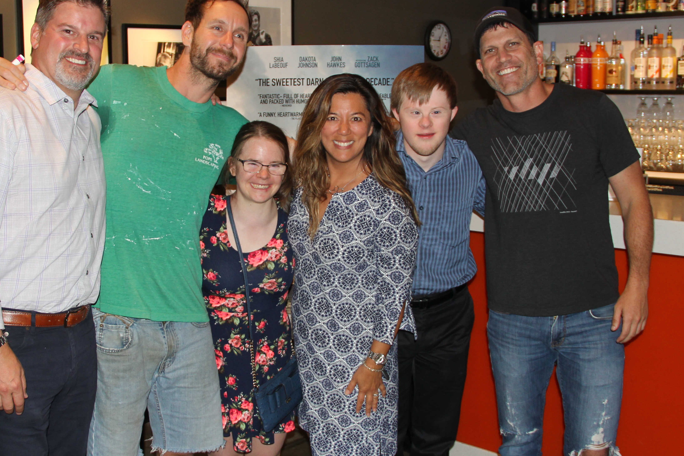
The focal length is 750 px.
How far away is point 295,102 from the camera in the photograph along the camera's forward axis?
3605mm

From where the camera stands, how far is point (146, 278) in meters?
2.21

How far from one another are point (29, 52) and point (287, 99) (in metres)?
1.32

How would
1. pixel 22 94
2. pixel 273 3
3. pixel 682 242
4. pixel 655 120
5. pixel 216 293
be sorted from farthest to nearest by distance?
1. pixel 655 120
2. pixel 273 3
3. pixel 682 242
4. pixel 216 293
5. pixel 22 94

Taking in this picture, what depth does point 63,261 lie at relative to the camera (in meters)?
1.95

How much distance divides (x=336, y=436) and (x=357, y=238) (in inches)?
24.7

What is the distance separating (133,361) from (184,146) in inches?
26.7

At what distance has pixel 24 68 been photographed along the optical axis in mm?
1989

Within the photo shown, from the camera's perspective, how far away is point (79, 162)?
6.60 feet

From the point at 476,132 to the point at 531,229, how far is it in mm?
388

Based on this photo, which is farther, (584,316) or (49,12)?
(584,316)

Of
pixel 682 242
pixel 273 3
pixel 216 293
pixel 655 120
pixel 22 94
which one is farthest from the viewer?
pixel 655 120

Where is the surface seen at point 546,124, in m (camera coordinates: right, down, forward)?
(0.65, -0.33, 2.45)

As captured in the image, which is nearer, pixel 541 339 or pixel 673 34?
pixel 541 339

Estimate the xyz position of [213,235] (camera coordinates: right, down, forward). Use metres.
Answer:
(-0.40, 0.02, 2.33)

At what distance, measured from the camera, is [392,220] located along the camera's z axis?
231 cm

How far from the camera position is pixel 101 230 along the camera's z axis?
2112 millimetres

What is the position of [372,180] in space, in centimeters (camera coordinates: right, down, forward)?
(9, -15, 235)

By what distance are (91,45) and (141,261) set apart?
64 cm

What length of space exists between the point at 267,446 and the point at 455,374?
2.34ft

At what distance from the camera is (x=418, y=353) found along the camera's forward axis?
267 cm

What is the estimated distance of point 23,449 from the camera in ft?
6.32

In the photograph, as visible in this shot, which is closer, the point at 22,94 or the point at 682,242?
the point at 22,94
